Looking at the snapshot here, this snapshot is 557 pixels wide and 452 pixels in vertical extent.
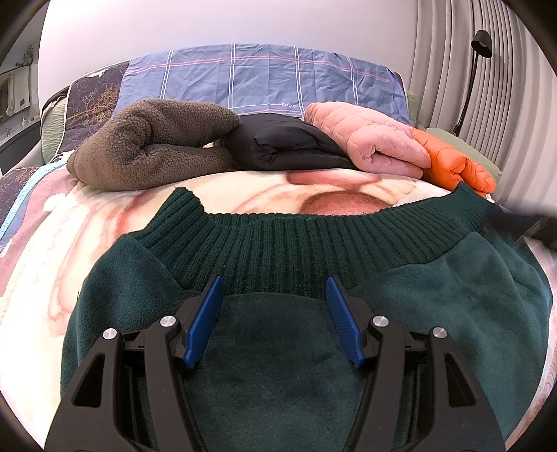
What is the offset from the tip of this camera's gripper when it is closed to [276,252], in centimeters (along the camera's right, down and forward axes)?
(0.1, -1.9, 1.1)

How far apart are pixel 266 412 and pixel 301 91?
3.404 ft

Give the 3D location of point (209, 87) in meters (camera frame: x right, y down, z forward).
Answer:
(-0.286, -0.604, 0.743)

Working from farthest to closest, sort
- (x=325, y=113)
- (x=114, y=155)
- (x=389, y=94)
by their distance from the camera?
(x=389, y=94) → (x=325, y=113) → (x=114, y=155)

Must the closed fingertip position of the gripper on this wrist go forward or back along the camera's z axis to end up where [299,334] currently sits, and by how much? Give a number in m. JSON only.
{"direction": "back", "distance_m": 0.031}

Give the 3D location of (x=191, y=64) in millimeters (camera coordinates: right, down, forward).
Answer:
(-384, -749, 705)

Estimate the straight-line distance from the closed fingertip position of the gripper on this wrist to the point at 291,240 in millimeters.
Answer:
35

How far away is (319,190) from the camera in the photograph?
0.270 metres

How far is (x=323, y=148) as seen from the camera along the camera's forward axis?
33.9 centimetres

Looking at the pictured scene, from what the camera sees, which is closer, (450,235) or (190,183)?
(450,235)

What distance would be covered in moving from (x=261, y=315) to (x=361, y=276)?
2.64 inches

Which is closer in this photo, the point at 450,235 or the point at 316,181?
the point at 450,235

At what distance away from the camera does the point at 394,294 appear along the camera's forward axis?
11.0 cm

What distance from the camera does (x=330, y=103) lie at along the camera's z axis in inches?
17.78

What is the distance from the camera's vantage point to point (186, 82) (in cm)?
71.5

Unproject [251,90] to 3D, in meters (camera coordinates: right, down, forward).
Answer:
(-0.106, -0.597, 0.782)

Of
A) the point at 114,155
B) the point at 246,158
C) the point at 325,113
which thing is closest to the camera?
the point at 114,155

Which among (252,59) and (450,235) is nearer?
(450,235)

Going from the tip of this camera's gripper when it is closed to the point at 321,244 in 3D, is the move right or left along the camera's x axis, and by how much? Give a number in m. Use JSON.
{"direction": "right", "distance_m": 0.032}

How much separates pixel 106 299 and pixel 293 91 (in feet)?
3.267

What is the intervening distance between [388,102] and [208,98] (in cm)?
91.9

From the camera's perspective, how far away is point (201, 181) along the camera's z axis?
0.273 metres

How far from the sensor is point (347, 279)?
126 mm

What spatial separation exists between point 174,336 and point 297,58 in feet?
3.736

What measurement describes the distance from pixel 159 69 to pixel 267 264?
3.492 ft

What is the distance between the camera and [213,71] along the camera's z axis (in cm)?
73.5

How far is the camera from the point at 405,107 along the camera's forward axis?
91.9 centimetres
